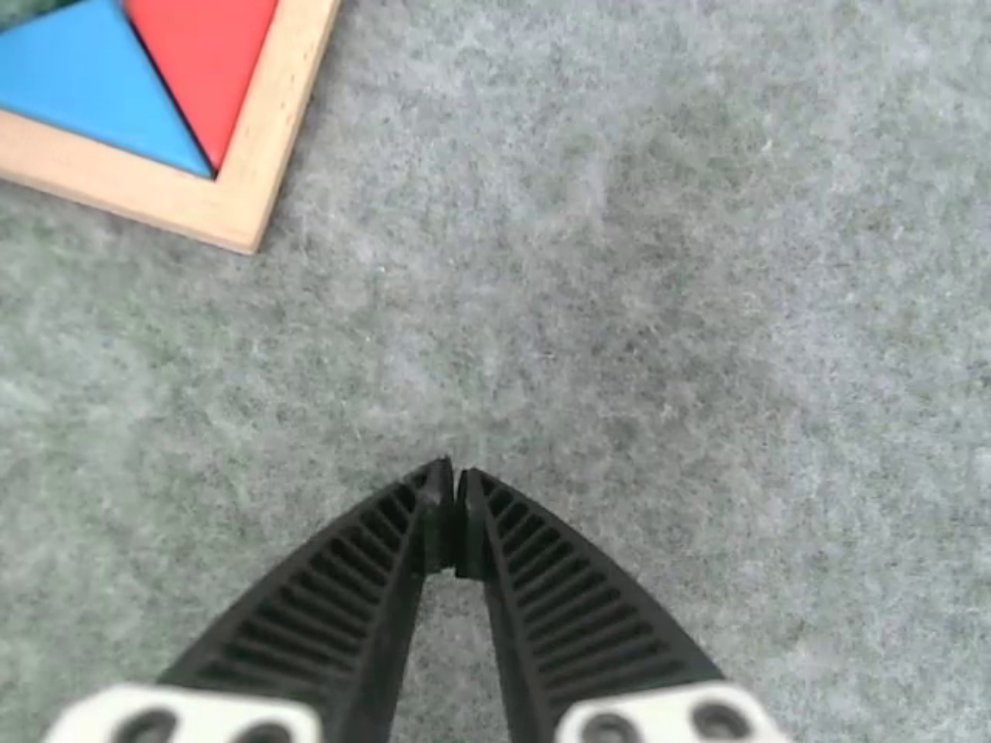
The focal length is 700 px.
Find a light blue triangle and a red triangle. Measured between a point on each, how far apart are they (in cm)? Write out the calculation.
Light blue triangle: at (78, 70), depth ≈ 11.8 cm
Red triangle: at (205, 42), depth ≈ 12.5 cm
Offset across the image ≈ 2.0 cm
Depth offset = 12.5 - 11.8 = 0.7 cm
Distance = sqrt(offset across the image^2 + depth offset^2) = sqrt(2.0^2 + 0.7^2) = 2.1 cm
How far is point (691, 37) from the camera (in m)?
0.164
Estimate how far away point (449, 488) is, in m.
0.124
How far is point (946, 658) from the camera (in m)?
0.169
